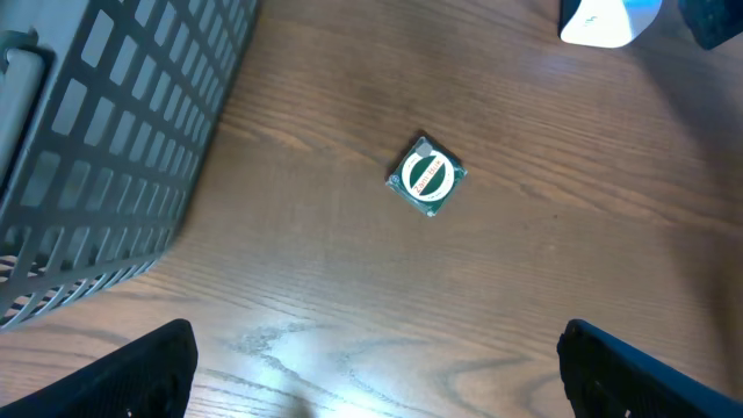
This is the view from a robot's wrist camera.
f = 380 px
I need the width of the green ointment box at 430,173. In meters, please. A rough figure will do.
0.07 metres

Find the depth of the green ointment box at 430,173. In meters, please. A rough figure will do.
0.40 metres

